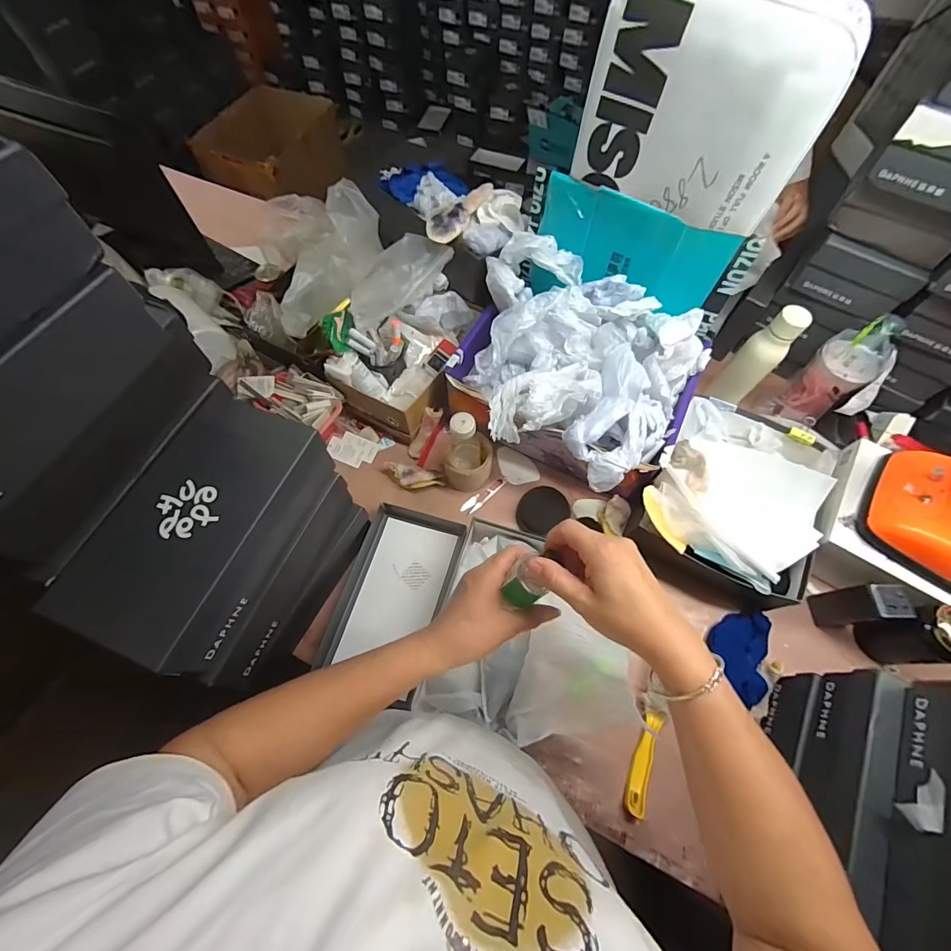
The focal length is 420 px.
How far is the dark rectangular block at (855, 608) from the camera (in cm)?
64.5
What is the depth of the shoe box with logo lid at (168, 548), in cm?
53.1
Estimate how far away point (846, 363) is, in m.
0.70
